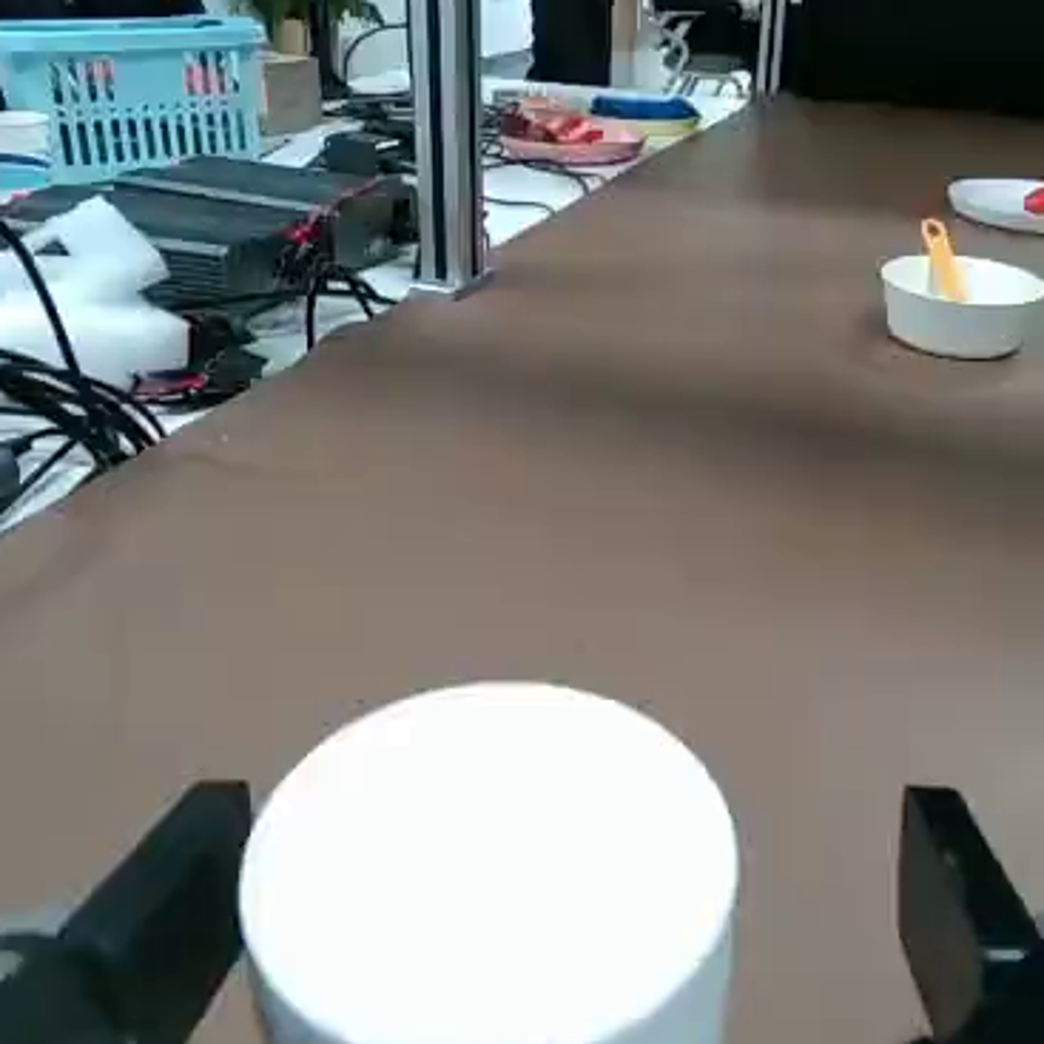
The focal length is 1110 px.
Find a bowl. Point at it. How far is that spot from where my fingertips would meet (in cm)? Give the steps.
Where the fingertips would meet: at (583, 800), depth: about 15.6 cm
Bowl: at (982, 328), depth: about 77.0 cm
Forward = object depth - fingertip depth = 77.0 - 15.6 = 61.4 cm
Right of the fingertips: about 24.6 cm
Down from the fingertips: about -13.0 cm
Distance = sqrt(forward^2 + right^2 + down^2) = sqrt(61.4^2 + 24.6^2 + (-13.0)^2) = 67.4 cm
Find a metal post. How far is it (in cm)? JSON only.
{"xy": [450, 211], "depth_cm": 85.2}
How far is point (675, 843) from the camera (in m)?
0.133
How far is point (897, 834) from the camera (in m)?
0.374
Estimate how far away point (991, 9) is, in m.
1.727
